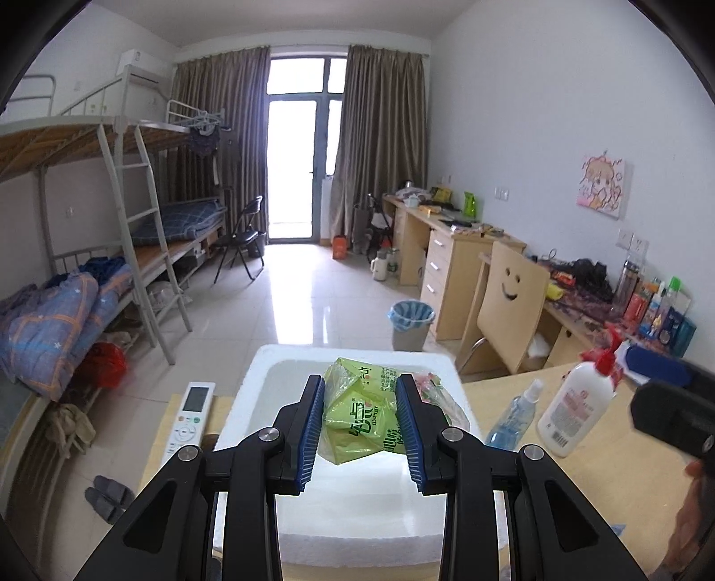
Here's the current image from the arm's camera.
Prompt: Find the distance between the spot at pixel (558,226) and the camera. Answer in feet. Round it. Return JSON.
Response: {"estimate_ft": 4}

Prompt: Report the depth value at the spot at pixel (445,159). Answer in feet. Round it. Return JSON.
Response: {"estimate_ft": 8}

Prompt: For the spot at pixel (318,220) and the spot at pixel (366,98), which is farther from the camera? Return JSON.
Response: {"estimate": "spot at pixel (318,220)"}

Prompt: Give me the depth of the spot at pixel (266,163). Answer in feet. Round it. Return JSON.
Response: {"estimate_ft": 9}

Prompt: What's the z-distance of the spot at pixel (349,106) from the camera, in feet? Round it. Return JSON.
Response: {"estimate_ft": 9}

Prompt: distance from camera to the spot at pixel (274,239), in feet? Round it. Return JSON.
Response: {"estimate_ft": 11}

Prompt: If I drew a straight line from the spot at pixel (445,159) to the spot at pixel (349,106), how long would it be, in feet? Round it. Return JSON.
Response: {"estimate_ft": 4}

